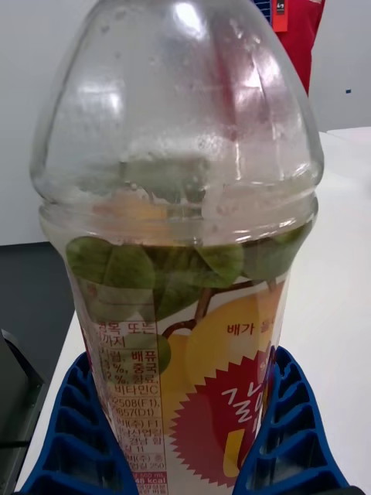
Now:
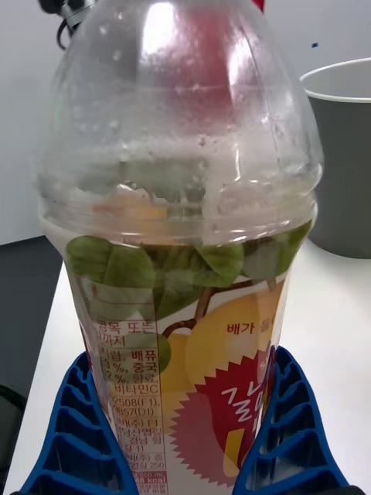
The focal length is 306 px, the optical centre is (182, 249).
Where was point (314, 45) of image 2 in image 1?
[348, 91]
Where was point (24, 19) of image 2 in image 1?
[82, 20]
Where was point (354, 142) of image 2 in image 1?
out of view
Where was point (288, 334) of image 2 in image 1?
out of view
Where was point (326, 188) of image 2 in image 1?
out of view
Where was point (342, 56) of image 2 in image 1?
out of view
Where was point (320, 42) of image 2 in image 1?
[354, 88]
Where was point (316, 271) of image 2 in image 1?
out of view
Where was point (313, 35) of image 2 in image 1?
[348, 81]
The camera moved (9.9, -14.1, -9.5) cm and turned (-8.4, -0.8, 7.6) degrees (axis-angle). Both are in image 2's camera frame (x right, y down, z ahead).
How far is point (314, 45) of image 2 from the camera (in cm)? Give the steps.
Same point in image 1: (348, 91)
Lens distortion: too large to triangulate
Estimated depth ≈ 155.7 cm
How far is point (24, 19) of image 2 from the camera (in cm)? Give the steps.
Same point in image 1: (82, 20)
Lens distortion: too large to triangulate
Estimated depth ≈ 118.6 cm
